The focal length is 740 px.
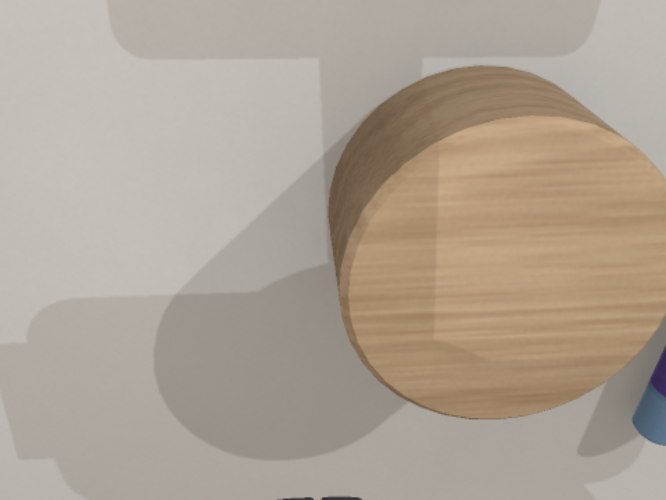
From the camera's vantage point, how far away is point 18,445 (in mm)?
137

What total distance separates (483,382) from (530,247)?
2.1 centimetres

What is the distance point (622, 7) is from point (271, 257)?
6.5 centimetres

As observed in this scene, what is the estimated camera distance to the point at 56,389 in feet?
0.43

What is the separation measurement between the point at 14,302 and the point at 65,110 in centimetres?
3.5

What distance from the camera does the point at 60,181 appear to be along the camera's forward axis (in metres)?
0.11

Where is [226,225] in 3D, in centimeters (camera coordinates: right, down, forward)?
(-1.7, -0.4, 11.9)

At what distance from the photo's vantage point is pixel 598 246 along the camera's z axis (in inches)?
3.70

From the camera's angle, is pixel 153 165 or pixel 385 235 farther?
pixel 153 165

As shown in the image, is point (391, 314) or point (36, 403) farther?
point (36, 403)

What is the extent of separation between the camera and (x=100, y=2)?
10.2 cm

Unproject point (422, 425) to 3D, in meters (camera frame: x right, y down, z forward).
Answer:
(0.017, 0.033, 0.141)

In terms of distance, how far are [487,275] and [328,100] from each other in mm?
36

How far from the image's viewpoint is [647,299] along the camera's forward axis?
98mm

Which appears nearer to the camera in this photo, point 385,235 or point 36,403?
point 385,235

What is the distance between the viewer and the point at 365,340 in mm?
98

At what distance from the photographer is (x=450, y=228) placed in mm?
92
